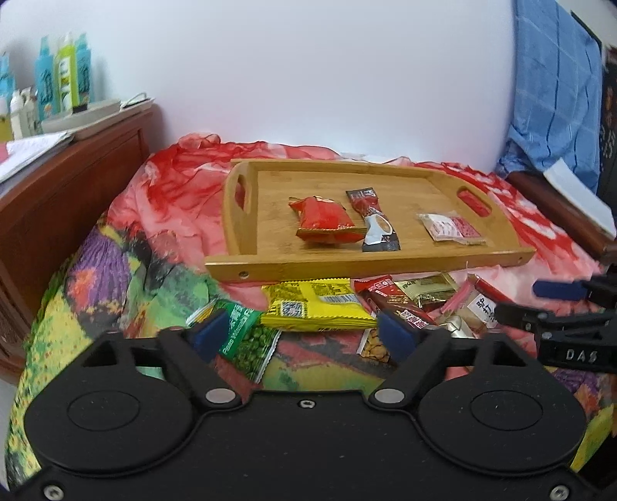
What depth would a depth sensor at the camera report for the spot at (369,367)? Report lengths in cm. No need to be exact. About 19 cm.
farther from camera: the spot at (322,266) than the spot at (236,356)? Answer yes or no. Yes.
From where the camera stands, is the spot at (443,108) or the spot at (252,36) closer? The spot at (252,36).
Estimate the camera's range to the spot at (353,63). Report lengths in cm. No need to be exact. About 57 cm.
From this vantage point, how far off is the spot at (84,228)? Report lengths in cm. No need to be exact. About 33 cm.
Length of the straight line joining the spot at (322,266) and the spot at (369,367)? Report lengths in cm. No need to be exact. About 9 cm.
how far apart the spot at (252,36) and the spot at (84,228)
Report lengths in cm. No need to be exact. About 52 cm.
